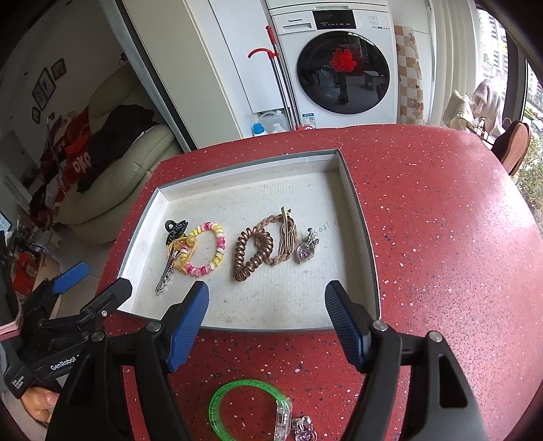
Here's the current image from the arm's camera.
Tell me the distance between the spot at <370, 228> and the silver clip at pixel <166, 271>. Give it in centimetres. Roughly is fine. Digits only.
24
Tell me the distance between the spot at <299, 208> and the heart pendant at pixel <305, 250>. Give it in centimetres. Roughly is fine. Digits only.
6
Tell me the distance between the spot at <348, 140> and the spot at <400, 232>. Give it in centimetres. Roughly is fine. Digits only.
19
